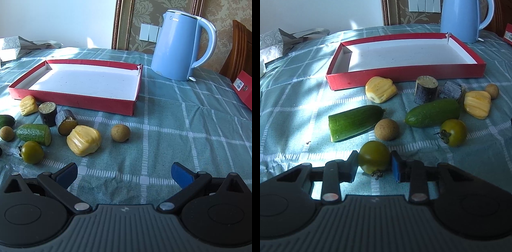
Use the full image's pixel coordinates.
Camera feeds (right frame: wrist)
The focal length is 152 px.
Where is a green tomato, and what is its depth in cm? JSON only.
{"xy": [373, 159], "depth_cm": 13.4}
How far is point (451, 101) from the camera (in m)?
0.176
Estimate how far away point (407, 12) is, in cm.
59.6
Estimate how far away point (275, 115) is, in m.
0.237
